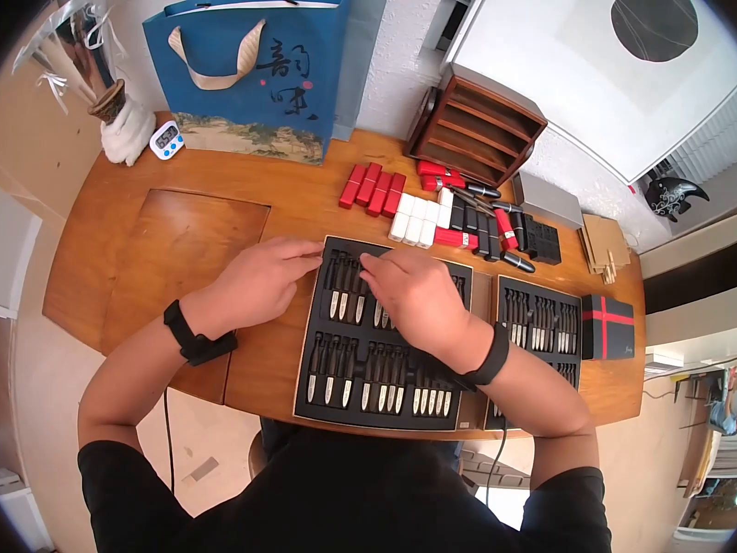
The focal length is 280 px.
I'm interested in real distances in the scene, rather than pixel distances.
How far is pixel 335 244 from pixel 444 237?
16.5 centimetres

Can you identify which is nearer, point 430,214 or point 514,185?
point 430,214

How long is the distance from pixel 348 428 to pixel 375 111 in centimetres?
52.4

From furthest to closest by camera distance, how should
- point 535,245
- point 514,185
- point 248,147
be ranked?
point 514,185
point 535,245
point 248,147

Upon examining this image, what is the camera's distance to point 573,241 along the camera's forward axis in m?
0.50

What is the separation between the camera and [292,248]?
0.32 meters

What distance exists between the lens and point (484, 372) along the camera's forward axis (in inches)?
10.43

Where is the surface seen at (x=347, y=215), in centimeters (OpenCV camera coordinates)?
(-3.2, -9.2, 41.8)

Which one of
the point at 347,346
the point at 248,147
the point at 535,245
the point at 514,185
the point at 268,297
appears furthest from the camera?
the point at 514,185

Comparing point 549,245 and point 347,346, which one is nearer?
point 347,346

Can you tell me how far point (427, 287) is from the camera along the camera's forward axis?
25.0 centimetres

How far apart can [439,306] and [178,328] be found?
0.26m

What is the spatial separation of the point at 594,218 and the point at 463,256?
1.338 feet

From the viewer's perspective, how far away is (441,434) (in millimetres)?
342

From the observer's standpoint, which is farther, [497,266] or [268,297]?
[497,266]

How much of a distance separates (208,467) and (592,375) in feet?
4.55

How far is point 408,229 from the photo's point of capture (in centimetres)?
41.0

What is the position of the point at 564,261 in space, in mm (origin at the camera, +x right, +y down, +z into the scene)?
(405, -33, 486)

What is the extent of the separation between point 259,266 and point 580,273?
1.989 ft

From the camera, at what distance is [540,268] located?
18.27 inches

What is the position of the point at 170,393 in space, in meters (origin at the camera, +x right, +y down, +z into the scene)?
(-0.842, 0.482, 0.908)

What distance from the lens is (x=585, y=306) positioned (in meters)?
0.43

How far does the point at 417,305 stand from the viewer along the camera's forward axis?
0.25m
